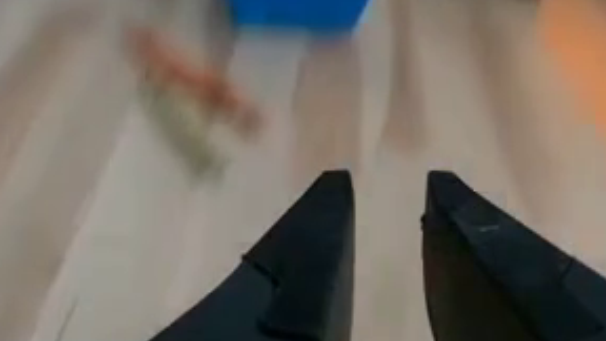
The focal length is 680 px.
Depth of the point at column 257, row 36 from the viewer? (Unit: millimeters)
475 millimetres
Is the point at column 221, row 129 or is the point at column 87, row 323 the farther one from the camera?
The point at column 221, row 129
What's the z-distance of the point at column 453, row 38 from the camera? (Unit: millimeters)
529 millimetres
